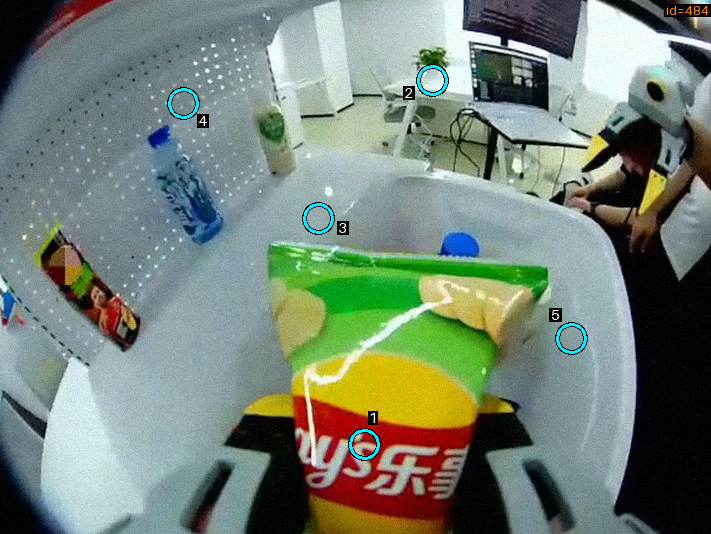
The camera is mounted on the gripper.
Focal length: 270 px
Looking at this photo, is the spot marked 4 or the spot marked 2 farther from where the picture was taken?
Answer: the spot marked 2
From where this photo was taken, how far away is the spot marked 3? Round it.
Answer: 16 inches
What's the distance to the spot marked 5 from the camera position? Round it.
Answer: 9 inches
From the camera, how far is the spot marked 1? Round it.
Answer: 2 inches
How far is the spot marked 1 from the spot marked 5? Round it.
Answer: 12 inches
